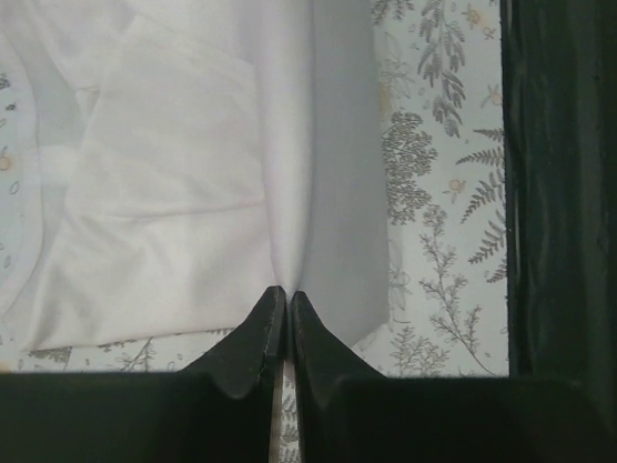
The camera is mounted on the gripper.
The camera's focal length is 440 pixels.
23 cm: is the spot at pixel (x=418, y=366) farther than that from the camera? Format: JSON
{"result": true}
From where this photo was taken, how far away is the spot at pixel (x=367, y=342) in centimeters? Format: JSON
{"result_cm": 30.1}
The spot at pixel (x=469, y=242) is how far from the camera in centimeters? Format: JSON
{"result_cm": 31.8}
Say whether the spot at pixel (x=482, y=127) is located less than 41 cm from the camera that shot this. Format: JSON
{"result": true}
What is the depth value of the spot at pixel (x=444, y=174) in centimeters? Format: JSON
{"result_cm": 31.9}
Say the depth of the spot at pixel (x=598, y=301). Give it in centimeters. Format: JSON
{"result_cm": 32.9}
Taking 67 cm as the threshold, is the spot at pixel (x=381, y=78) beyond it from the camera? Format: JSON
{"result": false}
